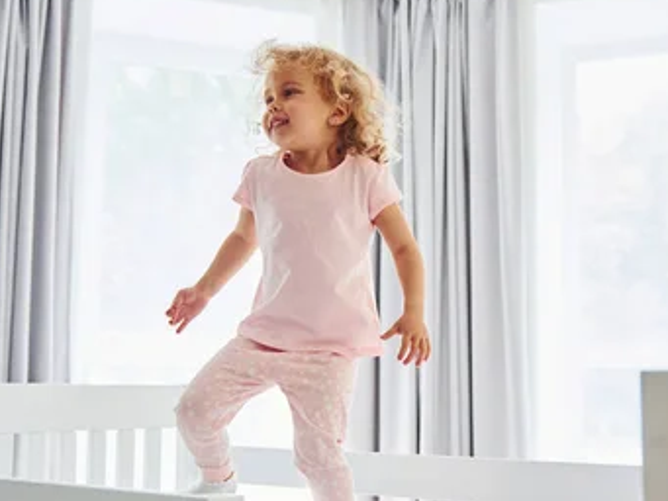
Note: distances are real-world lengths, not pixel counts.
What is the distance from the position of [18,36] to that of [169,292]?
2.62 feet

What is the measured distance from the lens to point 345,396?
62.1 inches

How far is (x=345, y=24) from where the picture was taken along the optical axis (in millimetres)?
3004

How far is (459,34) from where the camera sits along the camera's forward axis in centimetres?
289

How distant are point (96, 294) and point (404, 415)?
0.87 metres

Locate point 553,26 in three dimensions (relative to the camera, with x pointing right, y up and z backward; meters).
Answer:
(0.60, 0.61, -2.94)

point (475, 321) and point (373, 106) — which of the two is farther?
point (475, 321)

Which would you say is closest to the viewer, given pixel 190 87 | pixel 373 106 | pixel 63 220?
pixel 373 106

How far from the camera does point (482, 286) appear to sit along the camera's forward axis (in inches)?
108

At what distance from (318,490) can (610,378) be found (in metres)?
1.57

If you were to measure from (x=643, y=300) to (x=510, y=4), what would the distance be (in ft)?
2.88

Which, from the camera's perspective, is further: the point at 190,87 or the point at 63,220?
the point at 190,87

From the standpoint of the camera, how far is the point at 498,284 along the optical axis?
275 cm

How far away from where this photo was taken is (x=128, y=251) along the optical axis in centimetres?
298

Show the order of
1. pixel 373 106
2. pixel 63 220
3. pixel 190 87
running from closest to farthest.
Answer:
pixel 373 106
pixel 63 220
pixel 190 87

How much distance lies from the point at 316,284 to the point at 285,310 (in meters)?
0.06

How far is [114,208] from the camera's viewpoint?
9.78 feet

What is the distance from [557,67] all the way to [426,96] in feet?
1.35

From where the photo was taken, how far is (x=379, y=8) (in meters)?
3.02

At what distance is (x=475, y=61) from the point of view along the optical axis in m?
2.85

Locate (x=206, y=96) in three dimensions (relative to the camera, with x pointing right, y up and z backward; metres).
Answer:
(-0.36, 0.44, -3.10)

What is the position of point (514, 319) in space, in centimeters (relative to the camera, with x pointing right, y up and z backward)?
(46, -18, -273)

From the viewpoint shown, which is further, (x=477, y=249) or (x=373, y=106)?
(x=477, y=249)
